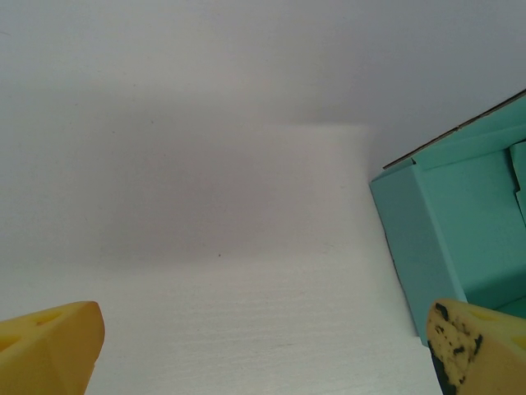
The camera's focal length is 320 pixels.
In the photo, the box @ <449, 201> is found to the right of the gripper.
The distance between the lens and the box @ <449, 201> is 21 centimetres.
